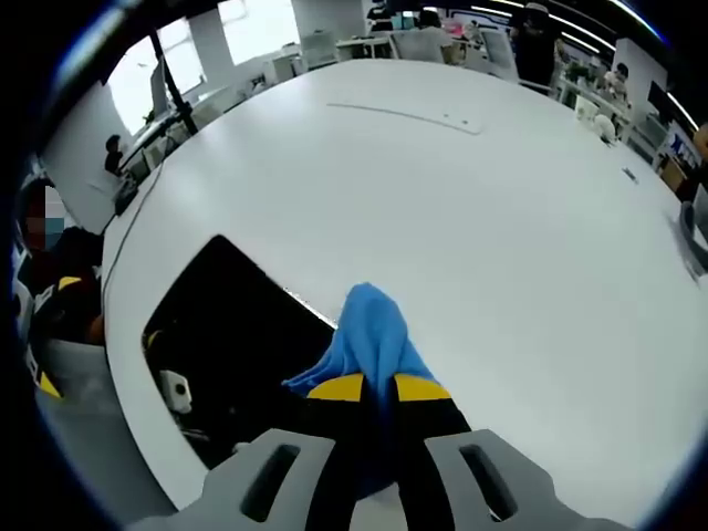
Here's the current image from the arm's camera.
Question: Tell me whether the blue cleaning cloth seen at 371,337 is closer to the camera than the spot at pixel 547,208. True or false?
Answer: true

